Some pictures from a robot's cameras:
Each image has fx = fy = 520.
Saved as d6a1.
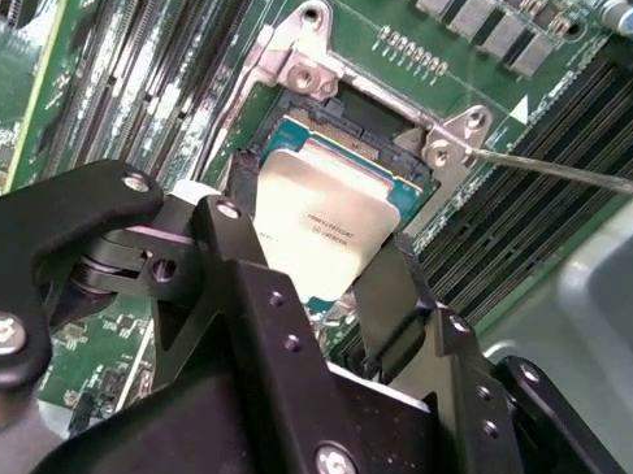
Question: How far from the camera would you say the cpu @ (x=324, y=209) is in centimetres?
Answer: 15.0 centimetres

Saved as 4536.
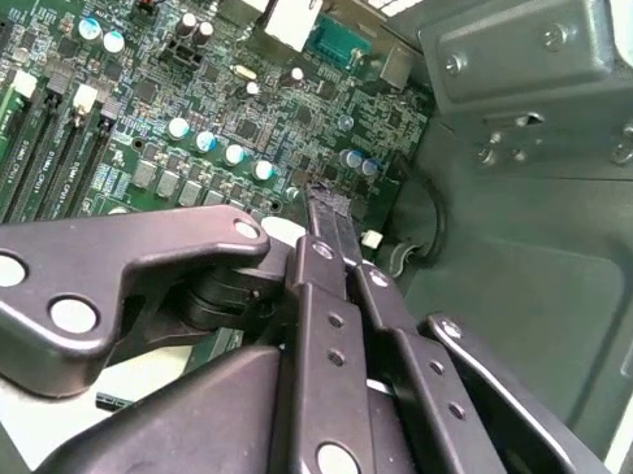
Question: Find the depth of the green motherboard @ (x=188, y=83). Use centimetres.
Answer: 21.7 centimetres

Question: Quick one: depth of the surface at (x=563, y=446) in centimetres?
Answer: 10.0 centimetres

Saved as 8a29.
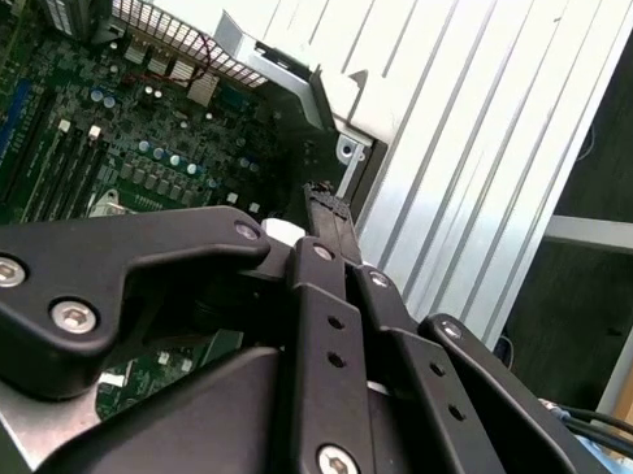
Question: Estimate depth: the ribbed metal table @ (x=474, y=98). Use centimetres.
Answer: 53.2 centimetres

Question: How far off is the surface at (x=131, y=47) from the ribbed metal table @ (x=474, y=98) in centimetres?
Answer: 33.4 centimetres

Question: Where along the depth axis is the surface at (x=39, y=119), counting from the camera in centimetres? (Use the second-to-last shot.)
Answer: 19.1 centimetres

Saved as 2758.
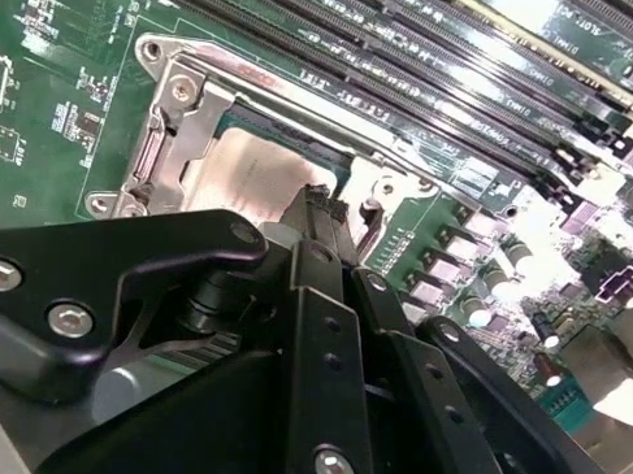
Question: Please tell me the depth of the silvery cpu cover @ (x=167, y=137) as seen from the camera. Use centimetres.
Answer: 15.4 centimetres

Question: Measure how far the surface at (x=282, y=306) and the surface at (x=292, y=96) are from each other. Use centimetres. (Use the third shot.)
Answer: 23.7 centimetres

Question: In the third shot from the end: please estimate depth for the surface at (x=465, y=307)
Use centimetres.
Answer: 20.2 centimetres

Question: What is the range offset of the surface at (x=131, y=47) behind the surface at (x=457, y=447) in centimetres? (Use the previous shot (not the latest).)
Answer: 29.1 centimetres

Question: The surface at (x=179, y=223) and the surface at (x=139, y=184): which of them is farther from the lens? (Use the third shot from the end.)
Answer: The surface at (x=139, y=184)

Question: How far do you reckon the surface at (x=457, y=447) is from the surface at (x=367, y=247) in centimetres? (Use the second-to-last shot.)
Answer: 42.7 centimetres

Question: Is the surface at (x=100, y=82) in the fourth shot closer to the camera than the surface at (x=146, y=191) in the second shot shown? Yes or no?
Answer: Yes

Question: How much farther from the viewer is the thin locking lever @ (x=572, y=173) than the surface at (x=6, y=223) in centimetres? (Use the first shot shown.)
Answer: 4.9 centimetres

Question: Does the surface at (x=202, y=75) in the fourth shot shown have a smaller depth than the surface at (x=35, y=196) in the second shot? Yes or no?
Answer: Yes

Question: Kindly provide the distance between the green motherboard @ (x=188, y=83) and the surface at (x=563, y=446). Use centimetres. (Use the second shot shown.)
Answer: 18.7 centimetres

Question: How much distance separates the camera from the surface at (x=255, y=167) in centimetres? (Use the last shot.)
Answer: 15.9 centimetres

